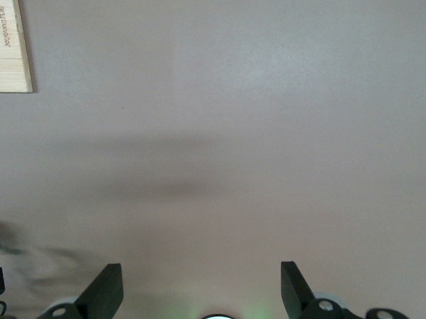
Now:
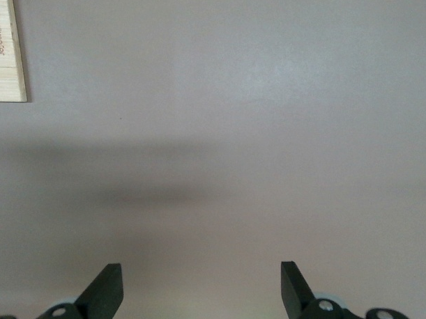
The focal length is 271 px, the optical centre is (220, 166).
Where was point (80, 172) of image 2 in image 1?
[85, 160]
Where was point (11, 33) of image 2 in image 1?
[16, 25]
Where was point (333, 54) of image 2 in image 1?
[330, 42]
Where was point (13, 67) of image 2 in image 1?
[19, 59]
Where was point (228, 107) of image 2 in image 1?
[227, 96]
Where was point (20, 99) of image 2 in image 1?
[26, 89]
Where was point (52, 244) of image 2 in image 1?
[59, 230]
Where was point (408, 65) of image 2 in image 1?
[405, 52]
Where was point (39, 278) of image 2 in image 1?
[48, 263]
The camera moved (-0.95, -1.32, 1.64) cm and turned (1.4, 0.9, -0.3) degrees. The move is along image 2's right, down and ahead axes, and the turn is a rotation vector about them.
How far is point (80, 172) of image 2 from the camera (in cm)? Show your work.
Same point in image 1: (85, 160)
Lens distortion: small
Corrected for the turn = (85, 160) rotated by (-1.4, -0.9, 0.3) degrees = (80, 166)
Shift in y = 166 - 172 = -6 px, too small to triangulate
Depth by eye ~ 57.1 cm
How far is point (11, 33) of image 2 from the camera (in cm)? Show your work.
Same point in image 1: (16, 25)
Lens distortion: small
Corrected for the turn = (16, 25) rotated by (-1.4, -0.9, 0.3) degrees = (13, 31)
Shift in x = 13 - 11 = 2 px, too small to triangulate
Depth by eye ~ 49.9 cm
